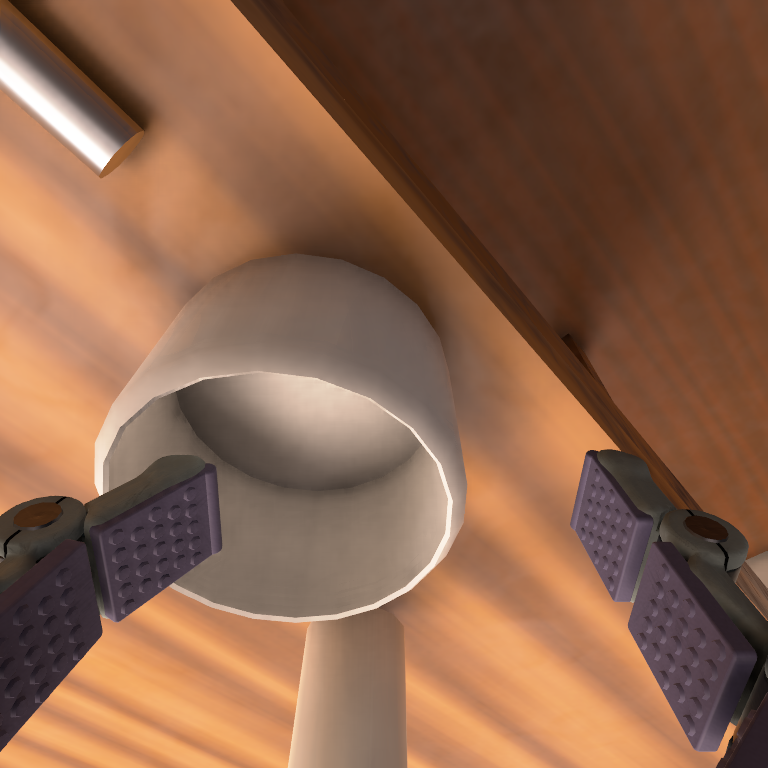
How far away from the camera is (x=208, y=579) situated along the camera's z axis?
16.2 cm

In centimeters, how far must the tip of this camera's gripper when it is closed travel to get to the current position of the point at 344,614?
4.5

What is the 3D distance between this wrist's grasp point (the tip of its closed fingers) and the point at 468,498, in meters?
0.08

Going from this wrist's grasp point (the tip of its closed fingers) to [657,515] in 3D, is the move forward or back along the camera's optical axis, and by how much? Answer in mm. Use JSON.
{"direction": "back", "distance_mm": 26}

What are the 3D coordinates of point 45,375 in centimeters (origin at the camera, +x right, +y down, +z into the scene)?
(-11.0, -0.3, 18.1)

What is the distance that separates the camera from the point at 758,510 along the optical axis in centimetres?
123.4

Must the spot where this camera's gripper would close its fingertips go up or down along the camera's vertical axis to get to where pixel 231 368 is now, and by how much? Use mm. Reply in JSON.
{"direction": "up", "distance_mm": 27}

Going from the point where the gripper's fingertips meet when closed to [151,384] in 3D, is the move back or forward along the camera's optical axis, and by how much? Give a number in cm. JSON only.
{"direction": "back", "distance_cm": 2.1}

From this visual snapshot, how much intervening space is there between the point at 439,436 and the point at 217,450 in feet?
0.33

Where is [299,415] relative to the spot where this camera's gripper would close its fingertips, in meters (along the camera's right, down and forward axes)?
(-0.025, -0.014, 0.048)

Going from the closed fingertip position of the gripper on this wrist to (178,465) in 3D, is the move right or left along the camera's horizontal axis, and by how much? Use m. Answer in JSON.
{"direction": "left", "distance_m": 0.040}

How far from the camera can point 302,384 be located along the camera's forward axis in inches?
7.05

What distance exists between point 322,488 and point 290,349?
0.10 metres

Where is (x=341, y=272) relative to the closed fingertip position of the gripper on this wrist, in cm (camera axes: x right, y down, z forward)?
(-0.9, -5.4, 1.3)

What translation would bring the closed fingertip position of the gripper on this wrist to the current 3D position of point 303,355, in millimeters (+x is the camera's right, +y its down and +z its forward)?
(-14, -30, -24)

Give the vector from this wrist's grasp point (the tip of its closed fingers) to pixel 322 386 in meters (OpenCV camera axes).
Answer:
(-0.017, -0.023, 0.041)

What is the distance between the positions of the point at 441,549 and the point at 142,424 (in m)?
0.09

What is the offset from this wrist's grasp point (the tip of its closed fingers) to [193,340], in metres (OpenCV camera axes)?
(-0.039, -0.034, -0.016)

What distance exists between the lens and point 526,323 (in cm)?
19.8

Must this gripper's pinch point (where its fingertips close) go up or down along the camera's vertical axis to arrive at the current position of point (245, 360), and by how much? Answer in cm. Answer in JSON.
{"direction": "up", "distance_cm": 2.9}
